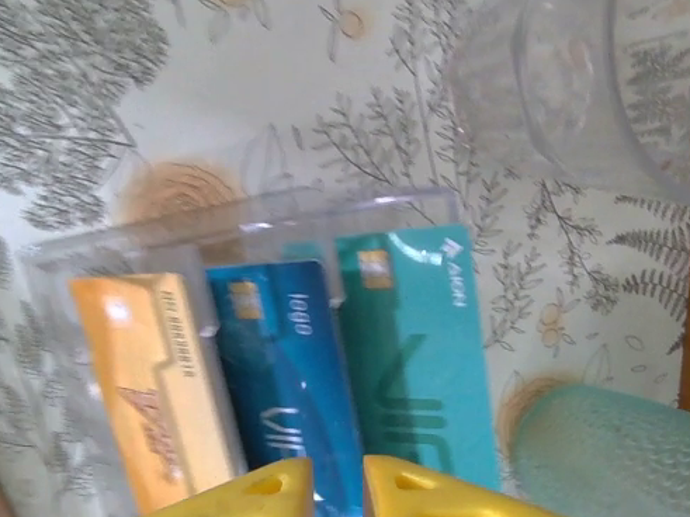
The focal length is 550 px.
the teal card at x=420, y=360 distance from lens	15.5 centimeters
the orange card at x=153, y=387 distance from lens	15.6 centimeters
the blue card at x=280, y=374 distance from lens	15.5 centimeters
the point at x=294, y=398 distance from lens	15.6 centimeters
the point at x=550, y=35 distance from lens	13.5 centimeters
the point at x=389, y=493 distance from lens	7.5 centimeters
